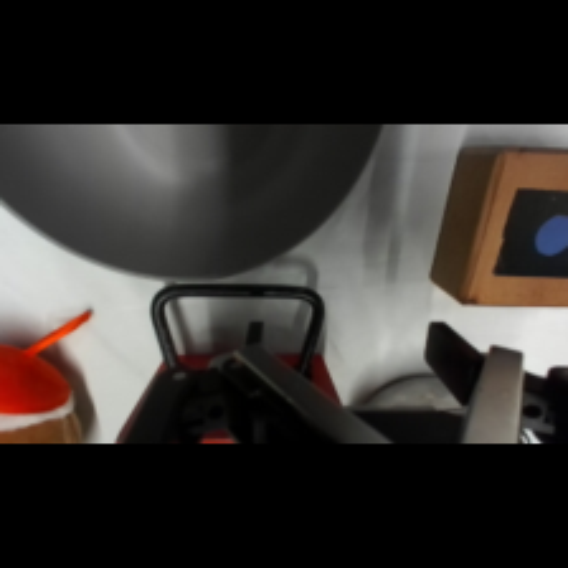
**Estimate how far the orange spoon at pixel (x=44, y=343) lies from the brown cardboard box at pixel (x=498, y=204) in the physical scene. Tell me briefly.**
Roughly 28.0 cm.

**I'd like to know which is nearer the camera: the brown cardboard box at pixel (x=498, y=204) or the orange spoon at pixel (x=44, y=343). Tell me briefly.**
Pretty sure it's the brown cardboard box.

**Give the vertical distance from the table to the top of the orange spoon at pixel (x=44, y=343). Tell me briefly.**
Its top is 2.4 cm up.

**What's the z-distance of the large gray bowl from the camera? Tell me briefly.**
Looks like 17.6 cm.

